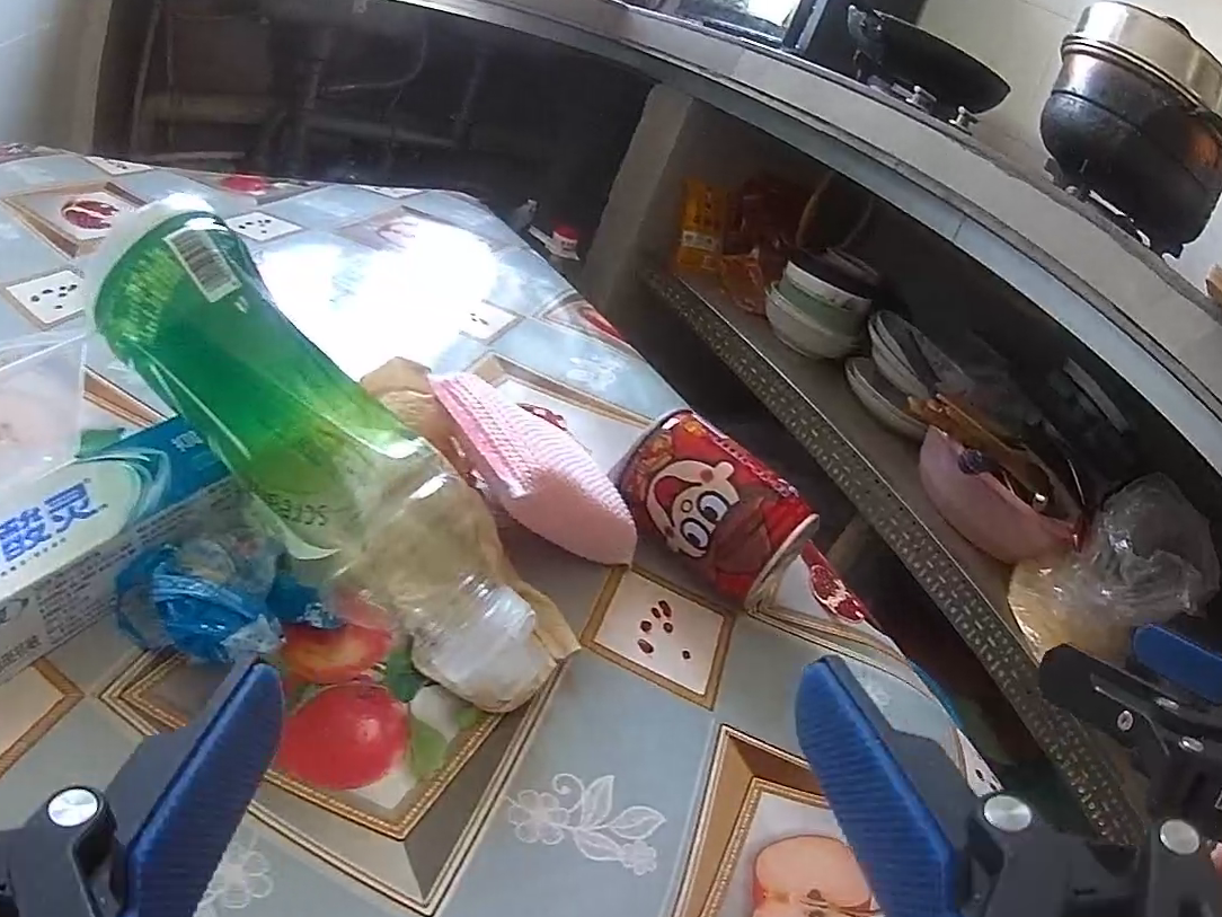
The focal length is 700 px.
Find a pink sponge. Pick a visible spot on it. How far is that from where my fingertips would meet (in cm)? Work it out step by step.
Where the fingertips would meet: at (529, 664), depth ≈ 13.1 cm
Pink sponge: at (546, 481), depth ≈ 29.0 cm
Forward = object depth − fingertip depth = 29.0 − 13.1 = 15.9 cm
Right of the fingertips ≈ 0.7 cm
Down from the fingertips ≈ -3.6 cm
Total distance = √(forward² + right² + down²) = √(15.9² + 0.7² + (-3.6)²) = 16.3 cm
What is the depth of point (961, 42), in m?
0.994
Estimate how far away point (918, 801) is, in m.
0.075
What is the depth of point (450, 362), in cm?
44.7
